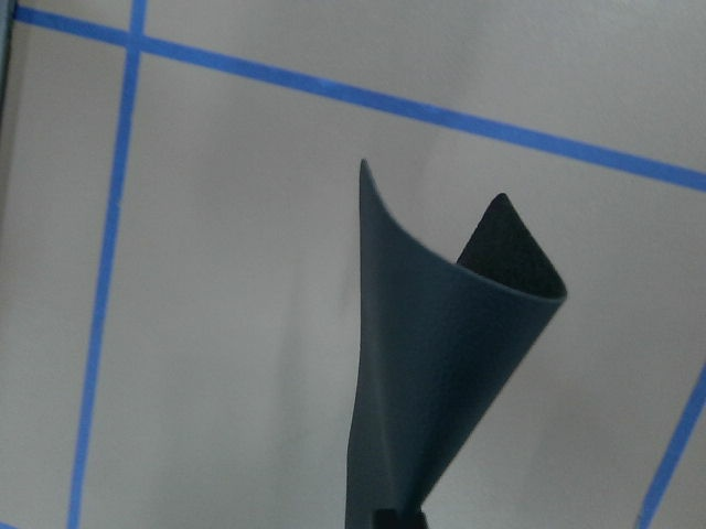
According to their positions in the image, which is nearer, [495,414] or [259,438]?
[495,414]

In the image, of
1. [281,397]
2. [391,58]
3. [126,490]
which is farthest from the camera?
[126,490]

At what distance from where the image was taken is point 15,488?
0.410 meters

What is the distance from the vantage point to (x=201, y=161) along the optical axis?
33.0 centimetres

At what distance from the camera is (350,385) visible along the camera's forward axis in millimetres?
346

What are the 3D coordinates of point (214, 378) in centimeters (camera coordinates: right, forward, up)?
(-9.8, 36.1, -8.2)

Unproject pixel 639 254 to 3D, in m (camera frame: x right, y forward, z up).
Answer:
(0.169, 0.300, 0.005)

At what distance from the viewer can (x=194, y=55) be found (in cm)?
31.7

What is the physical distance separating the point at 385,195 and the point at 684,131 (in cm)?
17.1

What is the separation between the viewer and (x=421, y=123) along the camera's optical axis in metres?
0.304

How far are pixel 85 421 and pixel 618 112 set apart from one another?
420 mm

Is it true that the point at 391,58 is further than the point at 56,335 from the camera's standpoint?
No

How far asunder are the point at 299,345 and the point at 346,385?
0.042 metres

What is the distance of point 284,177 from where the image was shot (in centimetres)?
32.3

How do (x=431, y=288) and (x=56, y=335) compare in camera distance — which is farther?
(x=56, y=335)

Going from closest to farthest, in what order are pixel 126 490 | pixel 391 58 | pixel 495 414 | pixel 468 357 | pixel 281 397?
pixel 468 357
pixel 391 58
pixel 495 414
pixel 281 397
pixel 126 490

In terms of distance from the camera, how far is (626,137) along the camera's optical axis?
0.946ft

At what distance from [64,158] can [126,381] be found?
0.537 feet

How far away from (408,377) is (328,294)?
0.670ft

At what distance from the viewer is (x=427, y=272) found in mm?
132

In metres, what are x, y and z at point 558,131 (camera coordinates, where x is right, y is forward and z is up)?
(0.118, 0.293, 0.076)

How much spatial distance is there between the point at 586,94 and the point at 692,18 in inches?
2.52

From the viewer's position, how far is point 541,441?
1.093 ft
